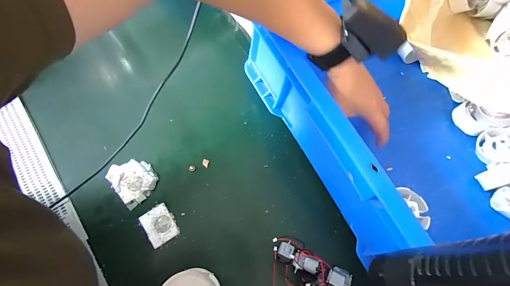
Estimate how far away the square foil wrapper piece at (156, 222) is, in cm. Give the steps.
Edge pixels: (149, 210), (169, 240)
True span ≈ 4.7 cm
Apparent span = sqrt((169 - 149)^2 + (240 - 210)^2) = 36 px
Focal length ≈ 270 px
Distance = focal length * true span / apparent span = 270 * 4.7 / 36 = 35.2 cm
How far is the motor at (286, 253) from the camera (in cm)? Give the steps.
Edge pixels: (286, 242), (286, 263)
True span ≈ 2.6 cm
Apparent span = 263 - 242 = 21 px
Distance = focal length * true span / apparent span = 270 * 2.6 / 21 = 33.4 cm
